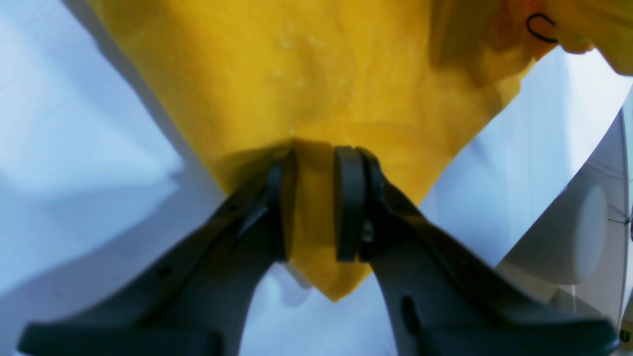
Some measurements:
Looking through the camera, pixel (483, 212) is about 194 mm away.
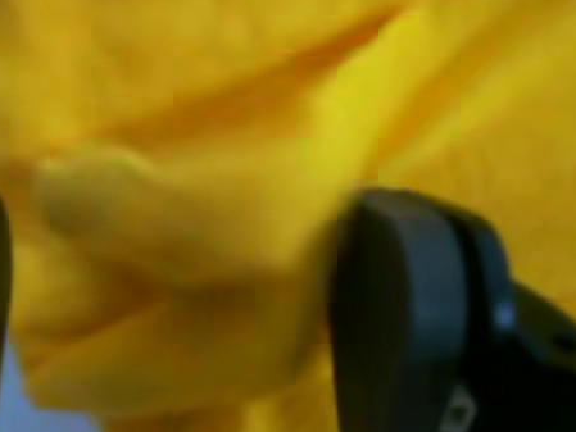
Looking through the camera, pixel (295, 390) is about 143 mm away.
